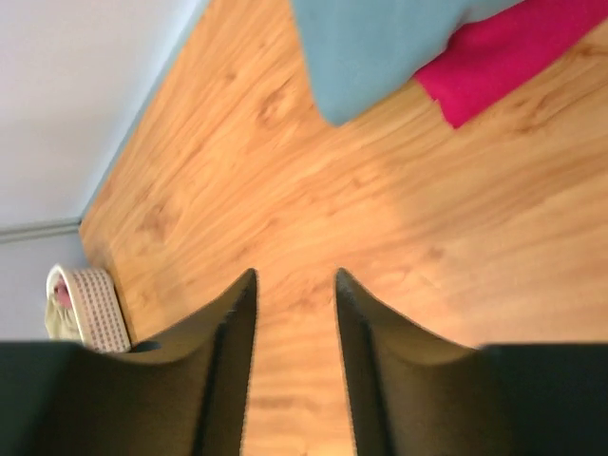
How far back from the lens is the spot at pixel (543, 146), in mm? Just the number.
204

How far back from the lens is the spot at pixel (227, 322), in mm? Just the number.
89

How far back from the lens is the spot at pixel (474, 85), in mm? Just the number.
205

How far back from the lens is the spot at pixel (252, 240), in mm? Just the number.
408

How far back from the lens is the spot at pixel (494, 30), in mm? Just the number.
193

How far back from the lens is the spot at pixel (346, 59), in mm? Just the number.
237

